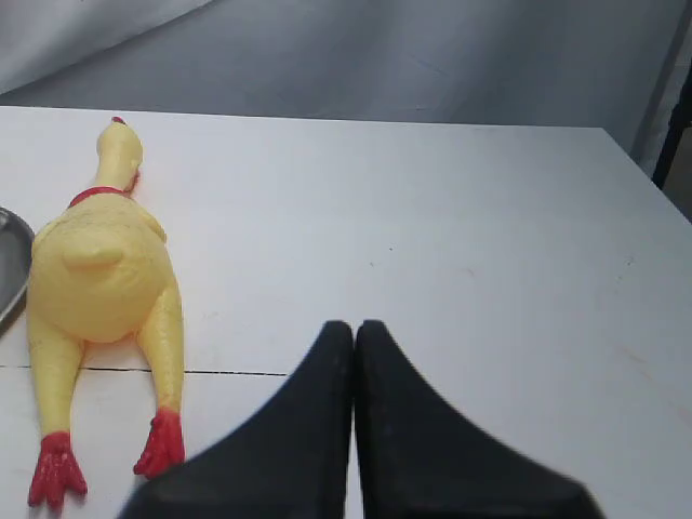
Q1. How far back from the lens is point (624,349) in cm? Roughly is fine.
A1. 37 cm

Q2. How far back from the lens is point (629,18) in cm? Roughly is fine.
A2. 90 cm

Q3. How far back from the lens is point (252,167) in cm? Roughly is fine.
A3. 56 cm

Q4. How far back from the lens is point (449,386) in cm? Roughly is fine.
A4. 33 cm

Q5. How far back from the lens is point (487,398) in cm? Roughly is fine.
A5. 33 cm

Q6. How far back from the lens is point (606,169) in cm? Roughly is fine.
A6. 59 cm

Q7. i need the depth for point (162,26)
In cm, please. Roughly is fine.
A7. 90 cm

